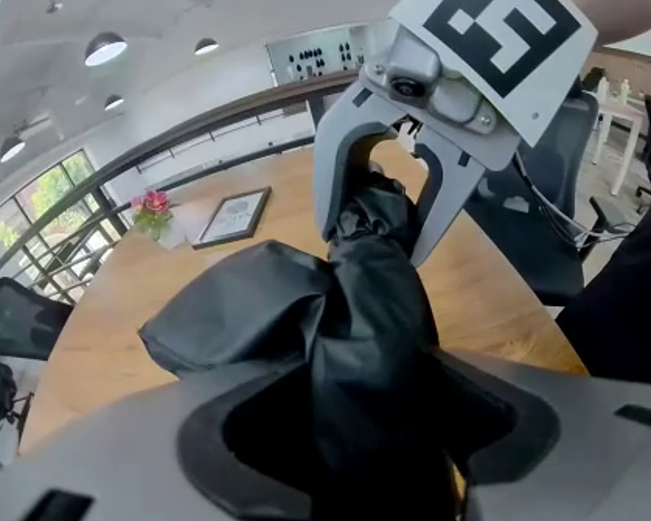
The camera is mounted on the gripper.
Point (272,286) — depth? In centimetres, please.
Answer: 11.7 centimeters
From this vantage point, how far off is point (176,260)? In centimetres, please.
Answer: 49.9 centimeters
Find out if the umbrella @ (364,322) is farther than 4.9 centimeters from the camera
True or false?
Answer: true
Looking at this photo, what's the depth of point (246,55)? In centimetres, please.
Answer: 425.0 centimeters
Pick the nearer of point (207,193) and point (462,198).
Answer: point (462,198)
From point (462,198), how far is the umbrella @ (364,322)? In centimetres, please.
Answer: 9.7 centimeters
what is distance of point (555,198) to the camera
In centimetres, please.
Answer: 65.3 centimeters
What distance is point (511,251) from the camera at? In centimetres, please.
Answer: 68.6 centimeters
